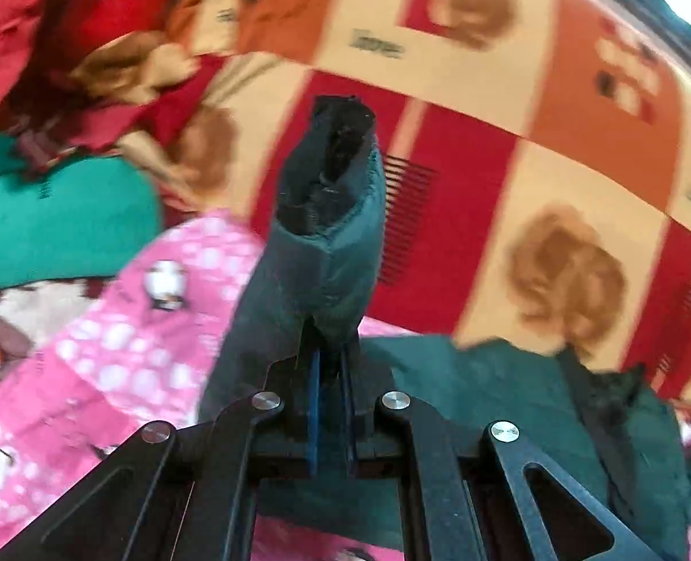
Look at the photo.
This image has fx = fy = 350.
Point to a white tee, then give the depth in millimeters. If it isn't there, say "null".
null
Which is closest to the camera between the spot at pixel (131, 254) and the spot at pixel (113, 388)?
spot at pixel (113, 388)
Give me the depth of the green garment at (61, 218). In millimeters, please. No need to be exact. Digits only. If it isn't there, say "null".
216
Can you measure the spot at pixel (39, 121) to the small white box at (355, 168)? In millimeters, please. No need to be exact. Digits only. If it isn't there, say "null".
null
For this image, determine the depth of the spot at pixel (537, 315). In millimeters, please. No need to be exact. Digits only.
374
